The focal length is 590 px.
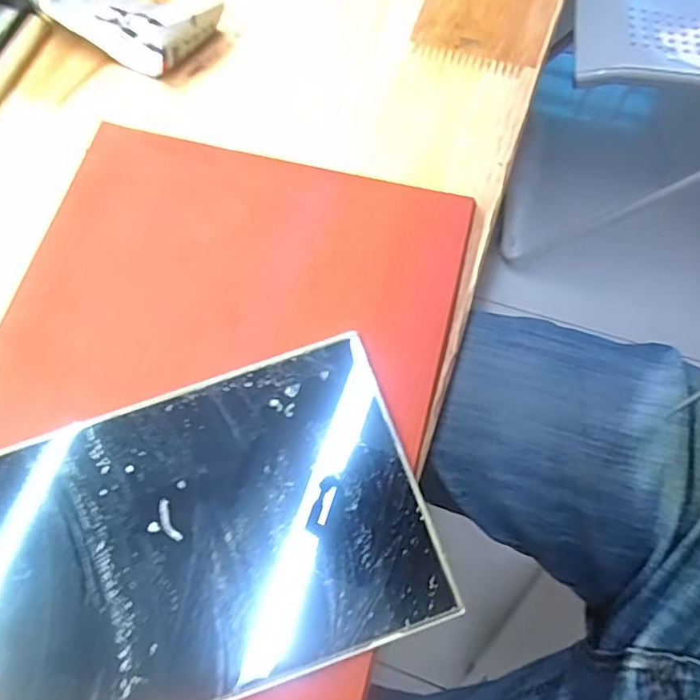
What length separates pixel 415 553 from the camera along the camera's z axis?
0.223 metres

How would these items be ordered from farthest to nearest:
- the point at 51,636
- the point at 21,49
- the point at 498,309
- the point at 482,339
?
the point at 498,309 → the point at 482,339 → the point at 21,49 → the point at 51,636

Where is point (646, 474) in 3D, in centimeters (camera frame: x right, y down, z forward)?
(17.8, 7.4, 36.6)

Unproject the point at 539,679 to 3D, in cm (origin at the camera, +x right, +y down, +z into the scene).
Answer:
(13.0, 22.7, 42.1)

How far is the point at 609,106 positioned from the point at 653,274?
0.318 meters

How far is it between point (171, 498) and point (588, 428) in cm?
25.6

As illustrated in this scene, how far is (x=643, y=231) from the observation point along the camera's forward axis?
1.067m

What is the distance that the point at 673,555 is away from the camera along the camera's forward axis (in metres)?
0.367

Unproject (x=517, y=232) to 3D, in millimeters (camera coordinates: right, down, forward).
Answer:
(290, -205, 1032)

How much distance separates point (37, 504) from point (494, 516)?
0.958ft

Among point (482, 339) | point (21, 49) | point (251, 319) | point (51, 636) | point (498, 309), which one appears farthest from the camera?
point (498, 309)

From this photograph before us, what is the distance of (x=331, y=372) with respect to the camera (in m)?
0.245

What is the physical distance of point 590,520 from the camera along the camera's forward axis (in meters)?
0.380

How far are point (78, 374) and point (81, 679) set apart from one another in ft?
0.379

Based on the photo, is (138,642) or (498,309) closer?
(138,642)

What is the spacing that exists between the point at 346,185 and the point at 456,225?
0.182 ft

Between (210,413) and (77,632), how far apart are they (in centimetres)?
9.1

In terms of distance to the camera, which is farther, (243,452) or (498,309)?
(498,309)

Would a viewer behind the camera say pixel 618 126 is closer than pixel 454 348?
No

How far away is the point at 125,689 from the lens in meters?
0.205

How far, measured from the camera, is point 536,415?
372 millimetres

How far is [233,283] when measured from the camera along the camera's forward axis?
262 mm

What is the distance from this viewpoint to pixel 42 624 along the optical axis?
0.693 feet
